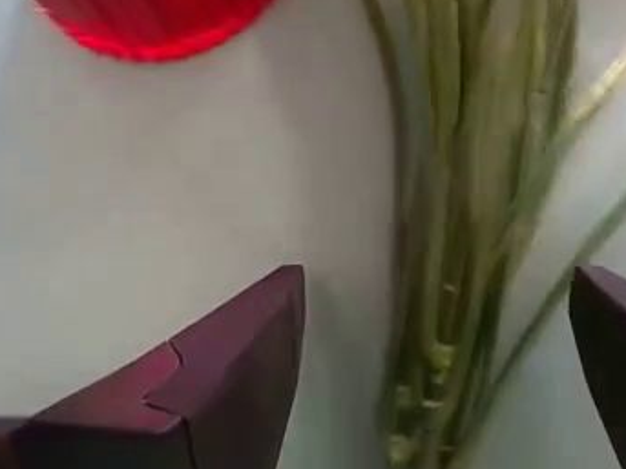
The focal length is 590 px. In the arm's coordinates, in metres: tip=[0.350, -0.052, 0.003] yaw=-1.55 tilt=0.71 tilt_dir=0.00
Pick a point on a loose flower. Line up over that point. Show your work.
Loose flower: at (453, 219)
Spot straight below the gripper: (452, 300)
Gap right in the image ≈ 0.000 m
Gap up in the image ≈ 0.015 m
Image right, in the arm's axes = (cos(yaw), sin(yaw)) = (cos(-1.55), sin(-1.55)) = (0.021, -1.000)
Image up, in the arm's axes = (-sin(yaw), cos(yaw)) = (1.000, 0.021)
Move = gap right × image right + gap up × image up = 0.000 × (0.021, -1.000) + 0.015 × (1.000, 0.021) = (0.015, 0.000) m
New position = tip + move = (0.350, -0.052) + (0.015, 0.000) = (0.365, -0.052) m
Length of the move = √(0.015² + 0.000²) = 0.015 m
Lined up to begin with (within 0.02 m)? 0.015 < 0.02, so yes
